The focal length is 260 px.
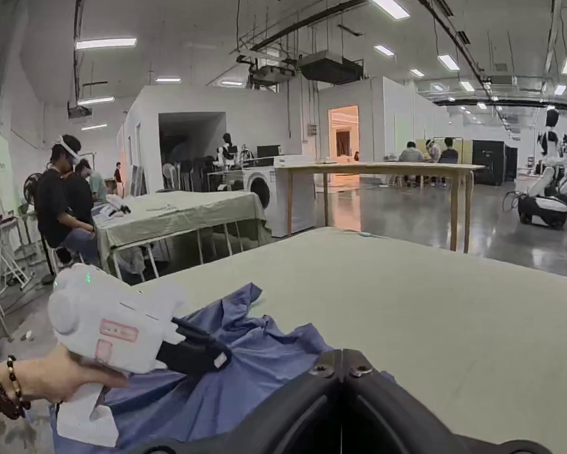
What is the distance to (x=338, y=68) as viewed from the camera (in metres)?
6.12

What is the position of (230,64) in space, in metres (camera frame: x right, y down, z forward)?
(-1.837, -4.875, 7.099)

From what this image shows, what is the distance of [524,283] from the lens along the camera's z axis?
1.657 feet

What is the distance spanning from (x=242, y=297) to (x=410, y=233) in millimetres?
2613

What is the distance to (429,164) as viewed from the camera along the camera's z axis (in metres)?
1.48

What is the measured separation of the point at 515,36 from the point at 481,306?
8.83 metres

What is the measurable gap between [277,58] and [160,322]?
7.68 meters

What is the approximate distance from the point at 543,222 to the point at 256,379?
3.63 m

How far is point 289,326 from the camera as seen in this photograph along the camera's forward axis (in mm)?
518

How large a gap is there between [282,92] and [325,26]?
8.334 feet

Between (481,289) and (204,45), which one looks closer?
(481,289)

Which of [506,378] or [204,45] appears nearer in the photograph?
[506,378]

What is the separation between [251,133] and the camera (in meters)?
7.47

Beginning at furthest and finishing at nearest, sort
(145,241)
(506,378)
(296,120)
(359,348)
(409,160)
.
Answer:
(296,120) > (409,160) > (145,241) > (359,348) > (506,378)

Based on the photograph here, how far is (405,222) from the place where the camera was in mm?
3218

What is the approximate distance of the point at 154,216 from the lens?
1.53 meters

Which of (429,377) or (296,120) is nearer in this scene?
(429,377)

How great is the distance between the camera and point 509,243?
1.96 meters

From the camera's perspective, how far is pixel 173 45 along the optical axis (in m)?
6.36

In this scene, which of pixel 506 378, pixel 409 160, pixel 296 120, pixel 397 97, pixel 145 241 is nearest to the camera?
pixel 506 378

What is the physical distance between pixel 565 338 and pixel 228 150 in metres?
6.36

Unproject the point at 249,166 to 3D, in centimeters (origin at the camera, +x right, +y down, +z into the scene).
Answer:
(-39.1, -67.8, 293.7)

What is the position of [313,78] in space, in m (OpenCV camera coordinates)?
(0.650, -4.154, 6.666)
